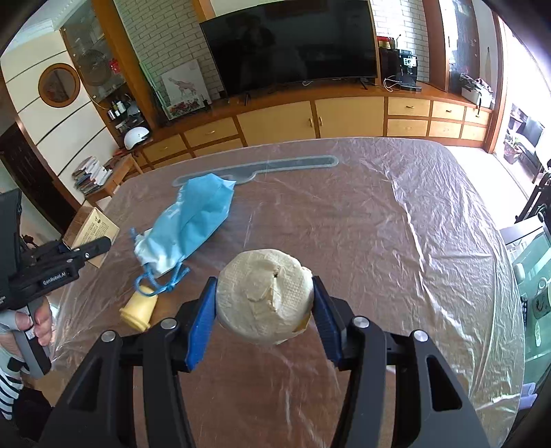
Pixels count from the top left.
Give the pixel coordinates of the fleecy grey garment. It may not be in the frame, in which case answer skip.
skip
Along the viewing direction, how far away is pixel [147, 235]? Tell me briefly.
That's 21 centimeters.
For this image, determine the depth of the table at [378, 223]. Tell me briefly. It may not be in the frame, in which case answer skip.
I'd estimate 20 centimeters.
